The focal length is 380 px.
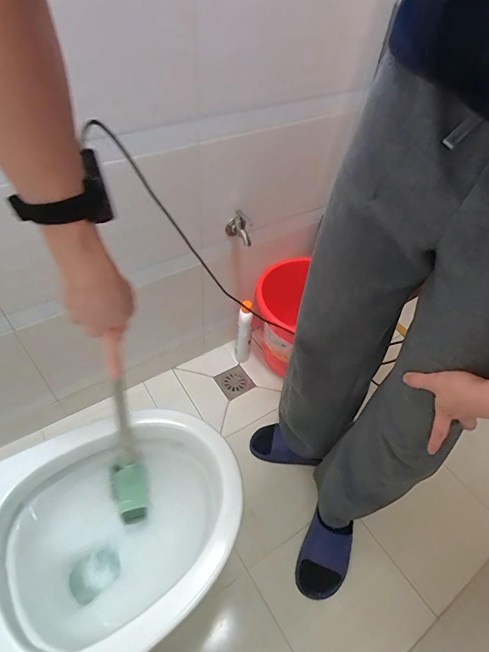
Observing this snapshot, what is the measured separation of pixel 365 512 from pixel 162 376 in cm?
67.0

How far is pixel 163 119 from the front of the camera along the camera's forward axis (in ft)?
2.18

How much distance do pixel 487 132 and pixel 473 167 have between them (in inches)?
1.30

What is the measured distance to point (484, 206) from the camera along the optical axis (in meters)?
0.40

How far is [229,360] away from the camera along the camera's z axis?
1.22 meters

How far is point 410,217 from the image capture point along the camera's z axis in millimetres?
450

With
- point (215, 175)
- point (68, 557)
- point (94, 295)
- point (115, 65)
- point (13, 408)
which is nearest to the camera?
point (94, 295)

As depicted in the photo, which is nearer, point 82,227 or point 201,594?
point 82,227

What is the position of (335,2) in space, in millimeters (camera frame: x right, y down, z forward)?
(174, -620, 720)

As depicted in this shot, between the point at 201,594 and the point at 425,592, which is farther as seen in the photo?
the point at 425,592

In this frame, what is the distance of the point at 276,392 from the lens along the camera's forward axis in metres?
1.14

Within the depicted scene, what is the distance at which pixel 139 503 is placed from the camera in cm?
68.5

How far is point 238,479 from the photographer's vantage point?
23.26 inches

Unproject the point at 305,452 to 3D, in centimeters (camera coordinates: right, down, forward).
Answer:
(15.1, 31.1, 92.5)

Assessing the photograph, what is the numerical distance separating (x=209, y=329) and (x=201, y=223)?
38.8 cm

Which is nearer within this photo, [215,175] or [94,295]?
[94,295]

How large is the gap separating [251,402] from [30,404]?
0.59 metres

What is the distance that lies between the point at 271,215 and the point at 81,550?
856mm

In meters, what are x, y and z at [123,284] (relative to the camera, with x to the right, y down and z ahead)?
(-0.130, -0.045, 0.404)

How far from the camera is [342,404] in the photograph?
77.9 cm

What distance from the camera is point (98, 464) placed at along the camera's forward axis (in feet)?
2.23

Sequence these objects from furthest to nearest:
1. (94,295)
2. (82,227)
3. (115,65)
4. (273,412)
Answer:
1. (273,412)
2. (115,65)
3. (94,295)
4. (82,227)

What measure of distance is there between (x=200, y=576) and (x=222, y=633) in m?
0.41
